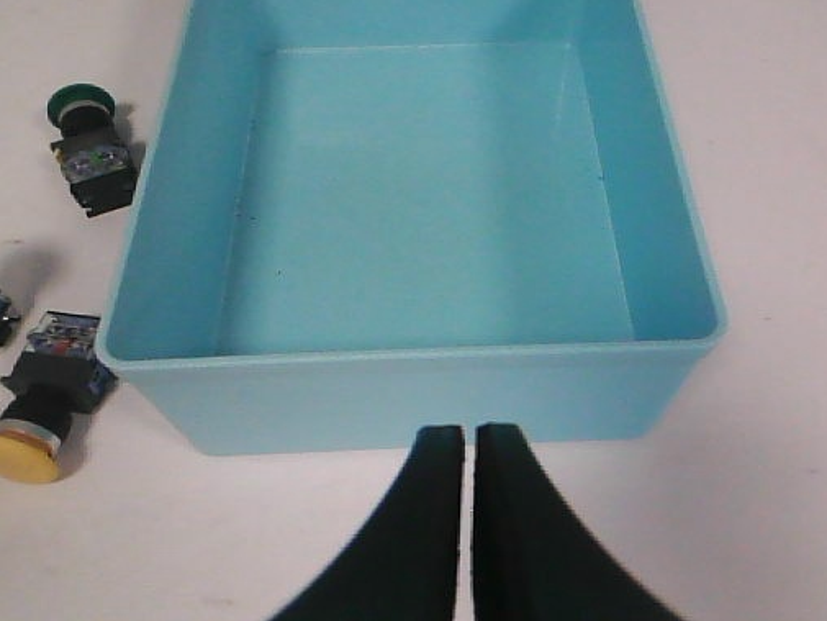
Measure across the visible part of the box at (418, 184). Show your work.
Physical span ≈ 23.5 cm
Edge pixels: (141, 184), (685, 184)
Span in pixels = 685 − 141 = 544 px
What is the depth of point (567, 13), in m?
0.537
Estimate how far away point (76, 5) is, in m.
0.583
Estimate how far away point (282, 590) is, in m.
0.357
